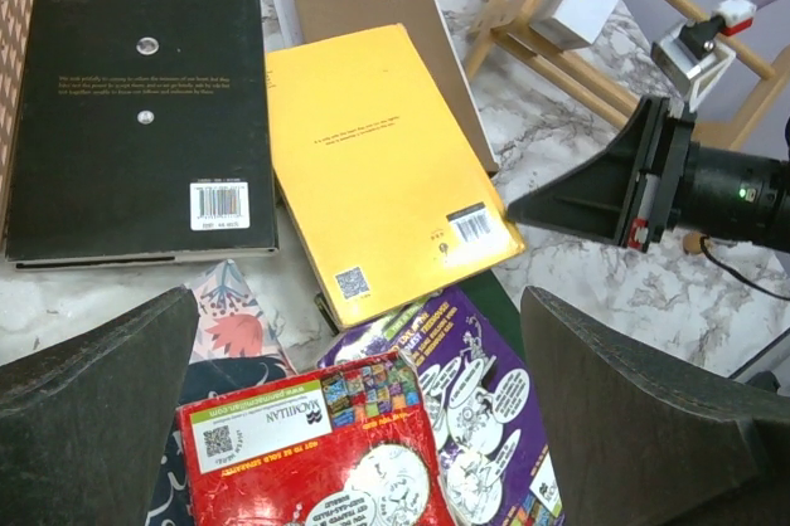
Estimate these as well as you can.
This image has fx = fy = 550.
The correct sideways move for the gripper to avoid the purple cartoon-cover book @ (479, 394) is to the left.
The vertical direction in the picture that takes the red cartoon-cover book @ (309, 447) to the yellow book @ (387, 186) is up.
In this photo, the way the black book @ (143, 176) must go, left or right, to reach the red cartoon-cover book @ (309, 447) is right.
Since the yellow book @ (387, 186) won't move, the black book @ (143, 176) must go to the right in the image to meet it.
The purple cartoon-cover book @ (479, 394) is the target; the vertical direction the yellow book @ (387, 186) needs to travel in the image is down.
Vertical direction of the black book @ (143, 176) from the purple cartoon-cover book @ (479, 394) in the frame: up
